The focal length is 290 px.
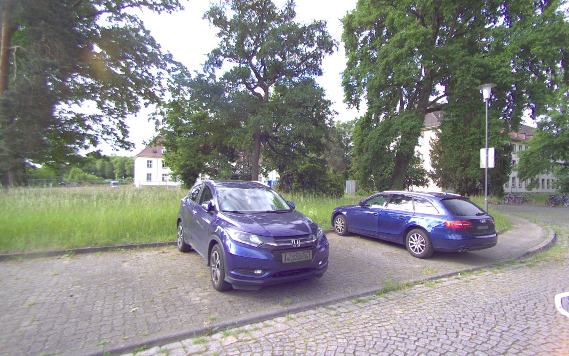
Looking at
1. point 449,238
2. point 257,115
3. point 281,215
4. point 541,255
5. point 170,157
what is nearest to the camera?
point 281,215

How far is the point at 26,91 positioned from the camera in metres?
16.6

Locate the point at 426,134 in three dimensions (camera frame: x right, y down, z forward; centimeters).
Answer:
(2522, -787, 5263)

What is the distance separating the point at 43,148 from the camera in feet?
68.1

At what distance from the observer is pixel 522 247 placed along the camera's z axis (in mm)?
7303

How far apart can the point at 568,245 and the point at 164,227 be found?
11020 millimetres

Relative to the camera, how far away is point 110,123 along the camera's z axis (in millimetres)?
26000

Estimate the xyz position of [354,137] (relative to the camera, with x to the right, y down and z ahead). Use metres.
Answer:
(7.16, -4.31, 30.59)

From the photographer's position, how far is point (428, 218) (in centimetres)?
636

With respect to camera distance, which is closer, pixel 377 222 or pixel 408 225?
pixel 408 225

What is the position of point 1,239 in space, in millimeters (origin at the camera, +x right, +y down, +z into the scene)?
(-5778, 1158, 5904)

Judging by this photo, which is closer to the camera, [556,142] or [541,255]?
[541,255]

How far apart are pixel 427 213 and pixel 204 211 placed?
474cm

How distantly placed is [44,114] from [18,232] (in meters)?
16.2

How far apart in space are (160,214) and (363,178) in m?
23.1

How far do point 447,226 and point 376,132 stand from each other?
1811 centimetres

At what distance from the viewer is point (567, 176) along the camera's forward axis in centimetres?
4896

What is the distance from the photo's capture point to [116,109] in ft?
81.8

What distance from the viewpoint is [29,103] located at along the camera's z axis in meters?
16.8

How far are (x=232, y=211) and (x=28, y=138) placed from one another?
761 inches

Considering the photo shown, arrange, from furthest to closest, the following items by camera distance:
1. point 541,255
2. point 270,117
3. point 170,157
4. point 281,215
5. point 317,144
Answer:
point 170,157, point 317,144, point 270,117, point 541,255, point 281,215

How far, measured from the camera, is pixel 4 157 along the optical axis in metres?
16.6

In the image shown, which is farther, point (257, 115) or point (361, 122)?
point (361, 122)
